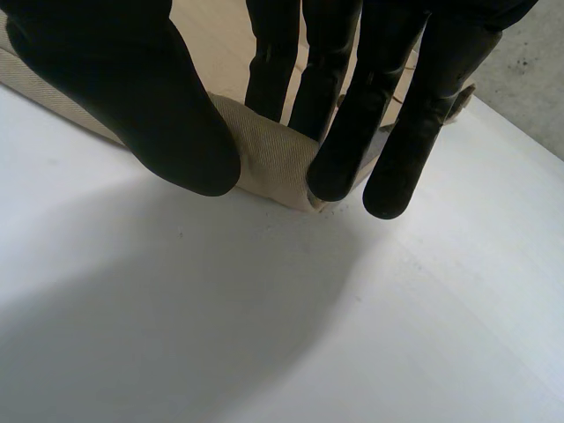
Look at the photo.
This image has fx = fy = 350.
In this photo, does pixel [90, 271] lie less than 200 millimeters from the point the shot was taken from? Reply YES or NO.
YES
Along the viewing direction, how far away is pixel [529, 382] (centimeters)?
15 centimeters
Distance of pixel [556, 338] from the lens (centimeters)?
18 centimeters
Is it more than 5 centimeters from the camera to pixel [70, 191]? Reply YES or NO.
YES
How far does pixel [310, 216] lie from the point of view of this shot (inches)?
6 inches
